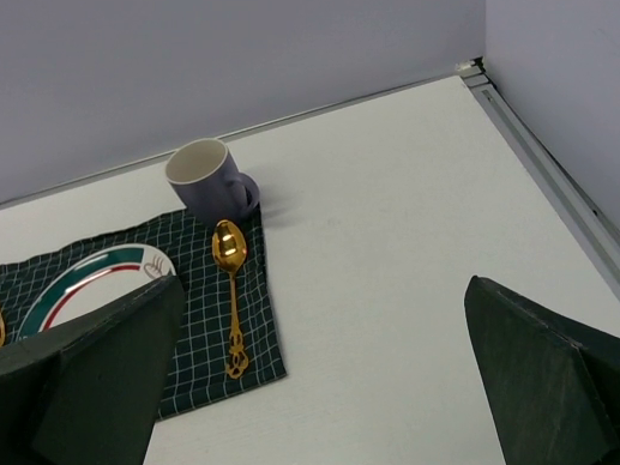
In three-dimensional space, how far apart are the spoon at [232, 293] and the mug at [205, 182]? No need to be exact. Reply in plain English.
Between the spoon at [232, 293] and the mug at [205, 182], the distance is 0.13 m.
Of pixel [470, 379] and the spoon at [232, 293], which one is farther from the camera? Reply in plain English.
Of the spoon at [232, 293] and pixel [470, 379], the camera is farther from the spoon at [232, 293].
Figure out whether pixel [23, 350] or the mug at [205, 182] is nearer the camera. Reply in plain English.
From the camera's viewpoint, the closer of the mug at [205, 182] and pixel [23, 350] is pixel [23, 350].
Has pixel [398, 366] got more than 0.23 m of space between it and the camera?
yes
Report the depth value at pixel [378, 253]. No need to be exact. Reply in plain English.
The camera is separated from pixel [378, 253] by 0.53 m.
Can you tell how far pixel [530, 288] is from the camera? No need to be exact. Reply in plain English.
Pixel [530, 288] has a depth from the camera of 0.45 m.
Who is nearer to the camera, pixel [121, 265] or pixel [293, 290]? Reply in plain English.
Between pixel [121, 265] and pixel [293, 290], the lens is nearest to pixel [293, 290].
